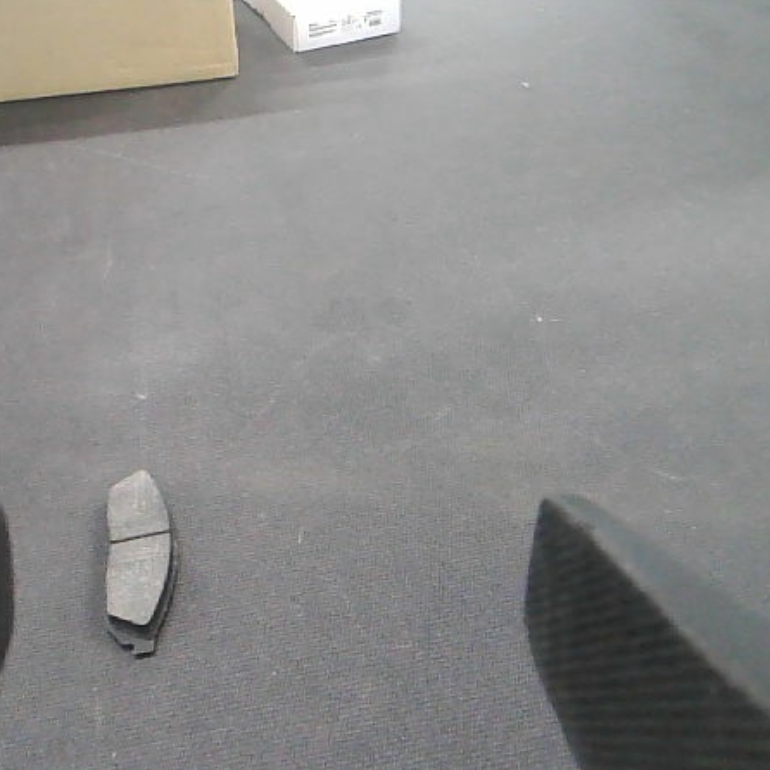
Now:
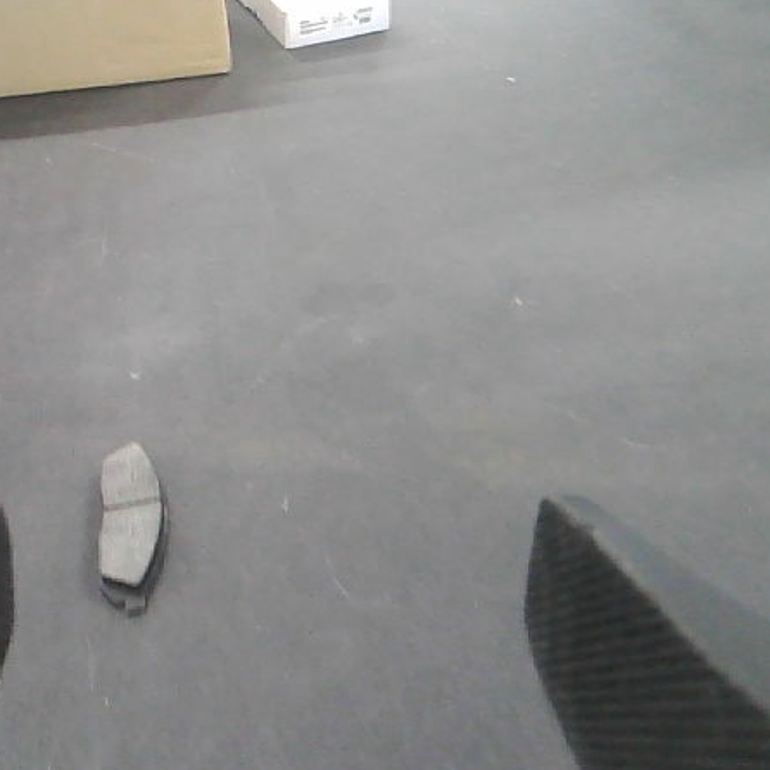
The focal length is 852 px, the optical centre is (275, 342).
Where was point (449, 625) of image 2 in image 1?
[475, 672]
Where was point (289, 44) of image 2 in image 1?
[297, 47]
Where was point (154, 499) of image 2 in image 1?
[163, 531]
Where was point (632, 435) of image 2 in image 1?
[662, 465]
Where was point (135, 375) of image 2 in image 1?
[142, 396]
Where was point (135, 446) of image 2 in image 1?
[143, 473]
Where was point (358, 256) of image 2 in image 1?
[371, 270]
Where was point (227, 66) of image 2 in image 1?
[234, 70]
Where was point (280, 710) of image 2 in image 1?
[298, 764]
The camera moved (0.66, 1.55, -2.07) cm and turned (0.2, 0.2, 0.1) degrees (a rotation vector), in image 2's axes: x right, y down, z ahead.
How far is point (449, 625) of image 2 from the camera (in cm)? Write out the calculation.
Same point in image 1: (475, 672)
Lens distortion: small
Without the rotation = (475, 672) rotated by (-0.2, -0.2, -0.1) degrees = (473, 675)
Parallax in y = 675 - 625 = 50 px
Pixels from centre = 675 - 342 = 333 px
Depth = (focal length * move down - pixels from centre * move ahead) / parallax = (852 * 1.55 - 333 * (-2.07)) / 50 = (1320.6 - (-689.31)) / 50 = 2009.91 / 50 = 40.2 cm
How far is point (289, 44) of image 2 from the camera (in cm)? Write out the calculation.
Same point in image 1: (297, 47)
Lens distortion: small
Without the rotation = (297, 47) rotated by (-0.2, -0.2, -0.1) degrees = (293, 50)
Parallax in y = 50 - 44 = 6 px, too small to triangulate
Depth: about 105.5 cm
